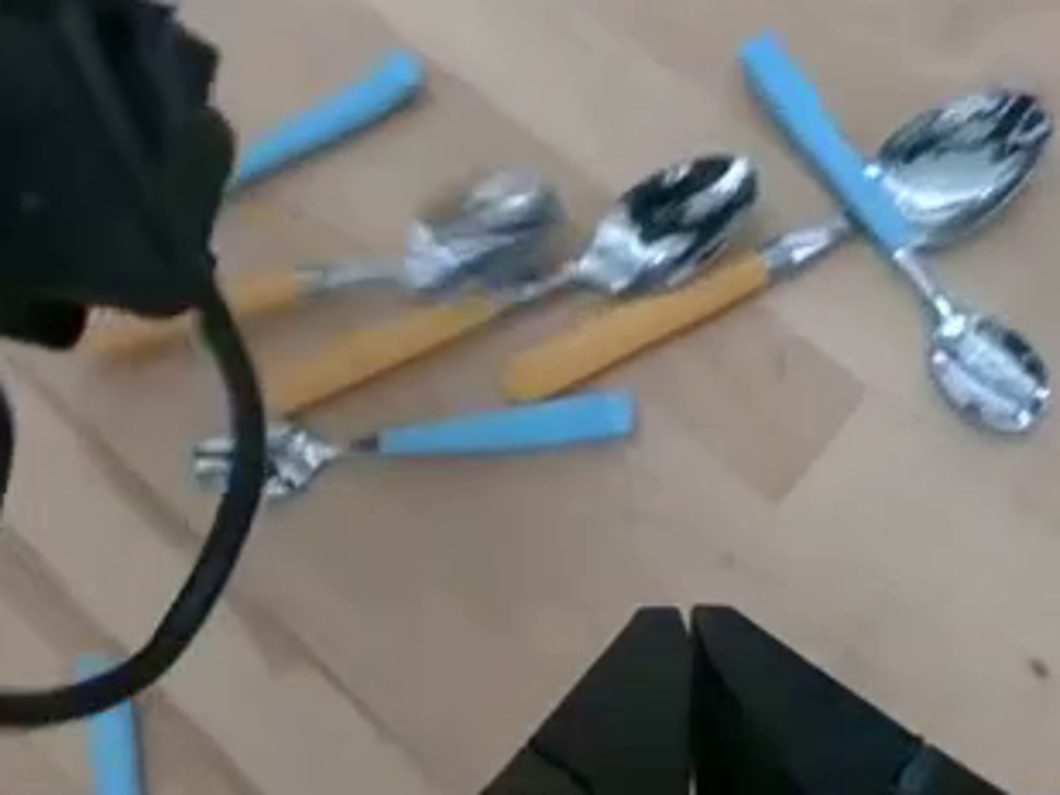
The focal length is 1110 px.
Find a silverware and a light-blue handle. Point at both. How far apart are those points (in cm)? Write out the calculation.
Silverware: pixel (581, 419), depth ≈ 36.8 cm
Light-blue handle: pixel (787, 90), depth ≈ 36.6 cm
Difference across the image ≈ 12.9 cm
Depth difference = 36.8 - 36.6 = 0.2 cm
Distance = √(difference across the image² + depth difference²) = √(12.9² + 0.2²) = 12.9 cm
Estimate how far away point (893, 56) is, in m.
0.370
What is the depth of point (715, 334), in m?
0.369
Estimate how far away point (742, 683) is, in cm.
8.6
